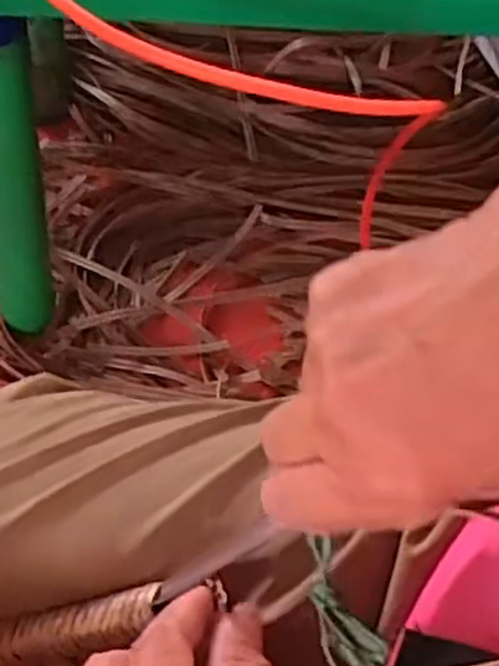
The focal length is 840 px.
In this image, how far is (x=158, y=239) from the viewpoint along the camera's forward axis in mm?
1052

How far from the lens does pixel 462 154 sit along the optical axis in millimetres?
1194

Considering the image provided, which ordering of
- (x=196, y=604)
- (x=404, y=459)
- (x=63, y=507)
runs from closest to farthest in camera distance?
(x=404, y=459) → (x=196, y=604) → (x=63, y=507)

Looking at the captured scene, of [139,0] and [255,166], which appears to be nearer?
[139,0]

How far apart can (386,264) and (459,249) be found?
2.0 cm

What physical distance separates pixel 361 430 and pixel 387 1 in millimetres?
449

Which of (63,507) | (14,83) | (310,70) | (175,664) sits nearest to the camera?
(175,664)

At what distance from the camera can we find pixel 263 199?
1.137 meters

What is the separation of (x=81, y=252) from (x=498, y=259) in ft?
2.718

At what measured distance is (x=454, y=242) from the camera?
23.5cm

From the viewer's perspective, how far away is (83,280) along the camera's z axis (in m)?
0.964

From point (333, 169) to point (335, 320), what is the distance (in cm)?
97.3

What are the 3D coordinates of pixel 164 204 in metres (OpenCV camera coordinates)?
(-0.110, -0.167, 1.088)

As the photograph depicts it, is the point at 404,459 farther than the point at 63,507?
No

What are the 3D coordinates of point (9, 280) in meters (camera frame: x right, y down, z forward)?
(-0.249, -0.054, 0.868)

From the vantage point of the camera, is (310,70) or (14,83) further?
(310,70)

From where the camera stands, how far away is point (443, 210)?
116.6 cm

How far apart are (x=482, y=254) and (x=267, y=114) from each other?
0.992 m

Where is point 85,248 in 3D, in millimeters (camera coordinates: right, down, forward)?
(-197, -101, 1002)

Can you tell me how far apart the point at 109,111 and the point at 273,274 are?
1.179 ft

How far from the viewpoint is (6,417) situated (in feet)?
1.329

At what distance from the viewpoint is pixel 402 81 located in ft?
4.258

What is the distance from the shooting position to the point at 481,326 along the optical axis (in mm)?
217
